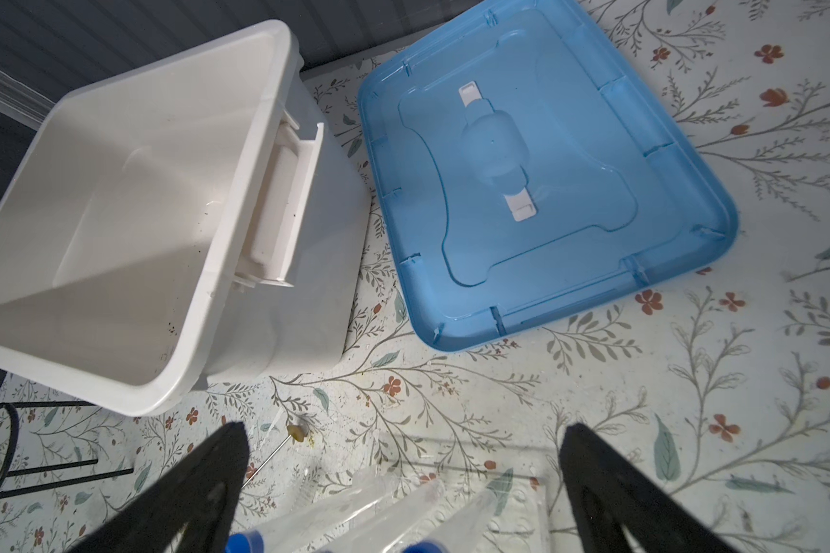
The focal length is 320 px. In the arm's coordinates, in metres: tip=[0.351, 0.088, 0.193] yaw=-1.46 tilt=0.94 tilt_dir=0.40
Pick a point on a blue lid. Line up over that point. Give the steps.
Blue lid: at (554, 200)
Going straight down, the gripper lands at: (486, 420)
Gap right in the image ≈ 0.076 m
Gap up in the image ≈ 0.160 m
Image right, in the arm's axes = (cos(yaw), sin(yaw)) = (cos(-1.46), sin(-1.46)) = (0.111, -0.994)
Image up, in the arm's axes = (-sin(yaw), cos(yaw)) = (0.994, 0.111)
Move = gap right * image right + gap up * image up = 0.076 * (0.111, -0.994) + 0.160 * (0.994, 0.111) = (0.167, -0.058) m
New position = tip + move = (0.351, 0.088) + (0.167, -0.058) = (0.518, 0.030) m
Length of the move = sqrt(0.167^2 + (-0.058)^2) = 0.177 m
Lined up before the move (within 0.02 m)? 0.177 >= 0.02, so no
